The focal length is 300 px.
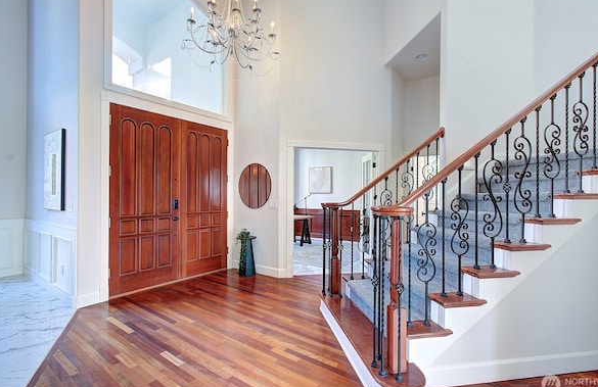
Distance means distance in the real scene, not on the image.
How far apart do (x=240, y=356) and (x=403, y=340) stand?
4.39 ft

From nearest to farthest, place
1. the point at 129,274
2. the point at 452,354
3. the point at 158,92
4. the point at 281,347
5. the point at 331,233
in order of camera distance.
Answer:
the point at 452,354 → the point at 281,347 → the point at 331,233 → the point at 129,274 → the point at 158,92

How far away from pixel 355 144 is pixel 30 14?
5706mm

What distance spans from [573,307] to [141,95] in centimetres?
503

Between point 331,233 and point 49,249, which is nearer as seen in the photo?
point 331,233

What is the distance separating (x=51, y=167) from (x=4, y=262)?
7.11 ft

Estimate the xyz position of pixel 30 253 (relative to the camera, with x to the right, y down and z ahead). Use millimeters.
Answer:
(-4214, 941, 4773)

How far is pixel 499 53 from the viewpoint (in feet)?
11.2

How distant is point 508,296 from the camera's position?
6.70 feet

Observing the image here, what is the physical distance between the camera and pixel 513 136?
11.5ft

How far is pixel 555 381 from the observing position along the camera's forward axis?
2043mm

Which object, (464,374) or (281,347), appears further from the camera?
(281,347)

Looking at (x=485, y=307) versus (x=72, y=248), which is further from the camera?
(x=72, y=248)

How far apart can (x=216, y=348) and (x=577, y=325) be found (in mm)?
2784

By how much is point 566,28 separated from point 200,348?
5.16 m

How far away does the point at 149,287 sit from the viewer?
4.20 metres

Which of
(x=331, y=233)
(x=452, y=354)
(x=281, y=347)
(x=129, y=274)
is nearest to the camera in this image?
(x=452, y=354)

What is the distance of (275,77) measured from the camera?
4695 millimetres

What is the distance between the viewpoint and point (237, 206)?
5.21m

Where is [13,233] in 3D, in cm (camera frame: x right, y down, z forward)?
(-460, 64, 491)

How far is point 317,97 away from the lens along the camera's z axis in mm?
4789

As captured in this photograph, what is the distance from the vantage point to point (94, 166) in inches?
144

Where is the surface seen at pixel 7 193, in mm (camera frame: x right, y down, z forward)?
(-4705, -5, 4902)
